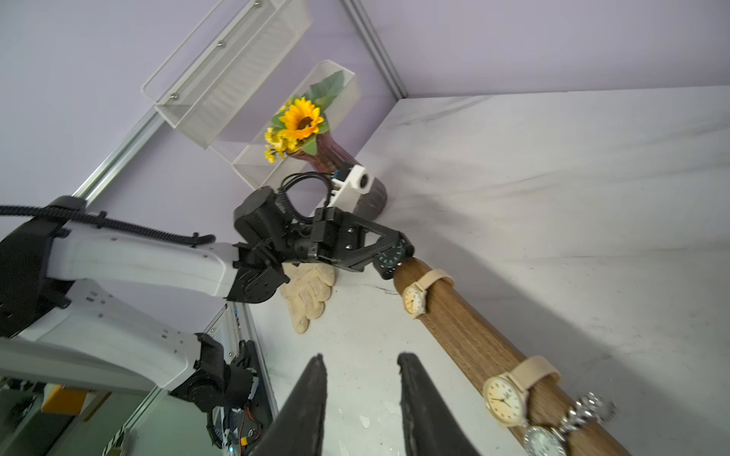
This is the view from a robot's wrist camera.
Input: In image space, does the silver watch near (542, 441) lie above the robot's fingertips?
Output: No.
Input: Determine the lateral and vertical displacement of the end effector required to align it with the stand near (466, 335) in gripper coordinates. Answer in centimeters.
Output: Shift 10.3cm right and 11.8cm down.
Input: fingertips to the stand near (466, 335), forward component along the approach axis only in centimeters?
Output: Roughly 11.8cm ahead of the tips.
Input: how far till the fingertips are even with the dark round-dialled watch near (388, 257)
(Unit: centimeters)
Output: 21.2cm.
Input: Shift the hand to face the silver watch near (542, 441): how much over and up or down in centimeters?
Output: Move 12.9cm right and 12.4cm down.
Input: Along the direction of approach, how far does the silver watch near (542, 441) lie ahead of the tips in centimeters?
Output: About 3.6cm, forward only.
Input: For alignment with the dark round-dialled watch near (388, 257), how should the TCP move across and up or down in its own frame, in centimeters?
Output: Move 3.4cm right and 9.5cm down.
